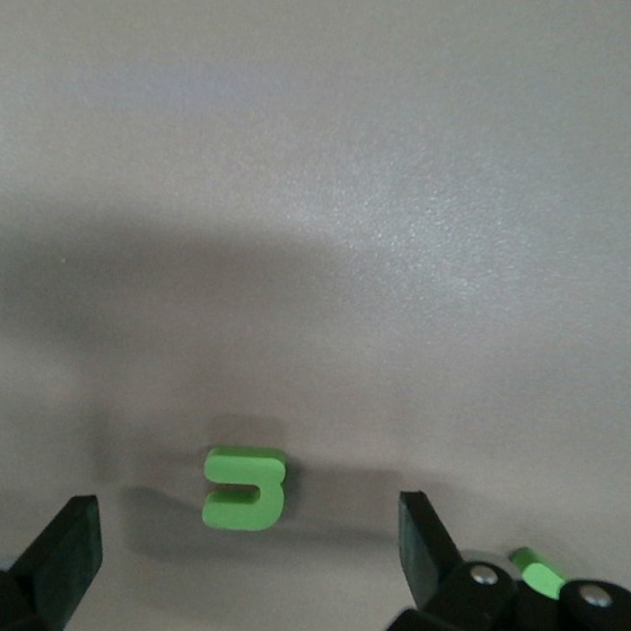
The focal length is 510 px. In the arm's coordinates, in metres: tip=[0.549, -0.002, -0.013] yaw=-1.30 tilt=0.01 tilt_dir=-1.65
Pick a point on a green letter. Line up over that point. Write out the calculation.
Green letter: pixel (270, 497)
Going straight down, the gripper lands at: (250, 502)
Gap right in the image ~ 0.006 m
Gap up in the image ~ 0.007 m
Image right, in the arm's axes = (cos(yaw), sin(yaw)) = (cos(-1.30), sin(-1.30)) = (0.267, -0.964)
Image up, in the arm's axes = (-sin(yaw), cos(yaw)) = (0.964, 0.267)
Move = gap right * image right + gap up * image up = 0.006 * (0.267, -0.964) + 0.007 * (0.964, 0.267) = (0.008, -0.004) m
New position = tip + move = (0.549, -0.002) + (0.008, -0.004) = (0.557, -0.006) m
Length of the move = sqrt(0.008**2 + (-0.004)**2) = 0.009 m
Lined up to begin with (within 0.02 m)? 0.009 < 0.02, so yes
